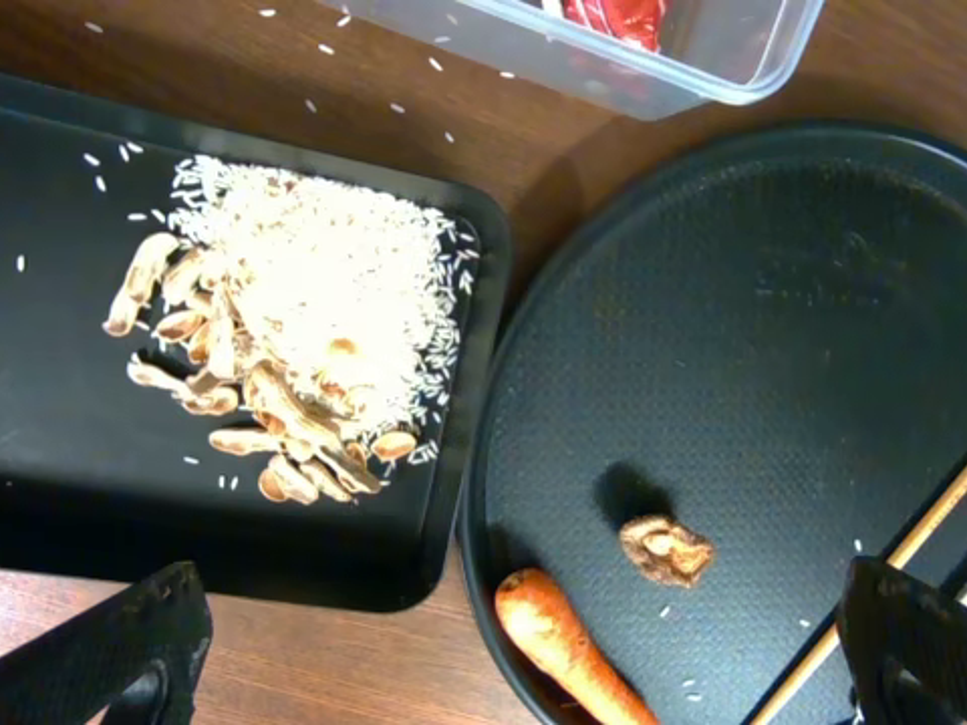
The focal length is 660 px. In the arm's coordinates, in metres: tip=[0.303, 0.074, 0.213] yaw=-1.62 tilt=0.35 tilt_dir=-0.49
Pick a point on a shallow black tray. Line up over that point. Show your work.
Shallow black tray: at (5, 242)
Where the gripper would land: (456, 371)
Offset right in the image ≈ -0.190 m
Offset up in the image ≈ 0.059 m
Image right, in the arm's axes = (cos(yaw), sin(yaw)) = (cos(-1.62), sin(-1.62)) = (-0.049, -0.999)
Image up, in the arm's axes = (-sin(yaw), cos(yaw)) = (0.999, -0.049)
Move = offset right × image right + offset up × image up = -0.190 × (-0.049, -0.999) + 0.059 × (0.999, -0.049) = (0.068, 0.187) m
New position = tip + move = (0.303, 0.074) + (0.068, 0.187) = (0.371, 0.261) m
Distance to move = √(0.068² + 0.187²) = 0.199 m
Lined up before moving (within 0.02 m)? 0.199 ≥ 0.02, so no
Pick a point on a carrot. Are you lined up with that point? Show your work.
Carrot: at (569, 645)
Where the gripper would land: (456, 371)
Offset right in the image ≈ 0.051 m
Offset up in the image ≈ -0.131 m
Image right, in the arm's axes = (cos(yaw), sin(yaw)) = (cos(-1.62), sin(-1.62)) = (-0.049, -0.999)
Image up, in the arm's axes = (-sin(yaw), cos(yaw)) = (0.999, -0.049)
Move = offset right × image right + offset up × image up = 0.051 × (-0.049, -0.999) + (-0.131) × (0.999, -0.049) = (-0.133, -0.045) m
New position = tip + move = (0.303, 0.074) + (-0.133, -0.045) = (0.170, 0.029) m
Distance to move = √((-0.133)² + (-0.045)²) = 0.140 m
Lined up (within 0.02 m)? 0.140 ≥ 0.02, so no
